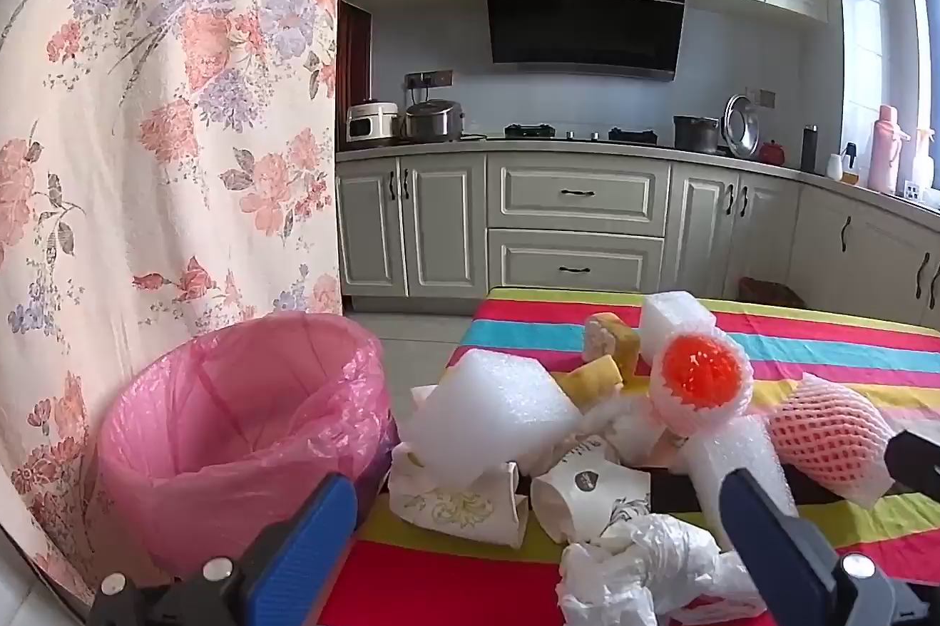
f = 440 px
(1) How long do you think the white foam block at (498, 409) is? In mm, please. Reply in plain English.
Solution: The maximum extent of the white foam block at (498, 409) is roughly 86 millimeters.
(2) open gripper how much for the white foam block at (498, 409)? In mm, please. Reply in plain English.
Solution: A gripper closing on the white foam block at (498, 409) needs an opening of about 58 millimeters.
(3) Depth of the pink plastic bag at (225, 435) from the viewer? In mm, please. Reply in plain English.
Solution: The estimated depth of the pink plastic bag at (225, 435) from the camera is 365 millimeters.
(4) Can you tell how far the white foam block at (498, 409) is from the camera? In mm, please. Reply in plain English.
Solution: The depth at the white foam block at (498, 409) is 214 millimeters.
